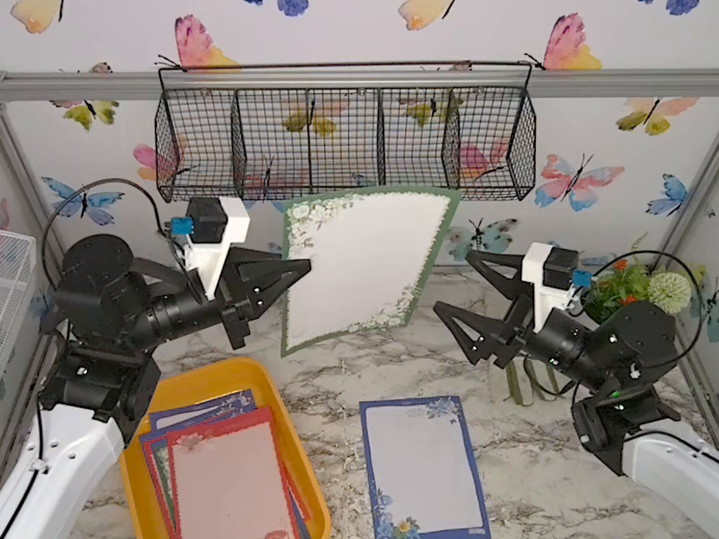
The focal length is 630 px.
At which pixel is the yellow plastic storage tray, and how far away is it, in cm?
(232, 377), 99.9 cm
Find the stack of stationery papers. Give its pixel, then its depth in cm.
(220, 473), 129.5 cm
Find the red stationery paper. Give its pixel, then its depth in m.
(224, 472), 1.301 m
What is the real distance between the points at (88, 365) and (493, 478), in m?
0.650
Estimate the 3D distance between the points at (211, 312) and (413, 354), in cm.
58.7
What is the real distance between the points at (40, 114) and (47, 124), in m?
0.018
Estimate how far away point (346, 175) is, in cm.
113.0
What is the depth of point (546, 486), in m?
0.953
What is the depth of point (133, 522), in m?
0.844
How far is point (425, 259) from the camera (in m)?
0.665
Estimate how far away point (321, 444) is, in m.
0.993
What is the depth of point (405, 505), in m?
0.923
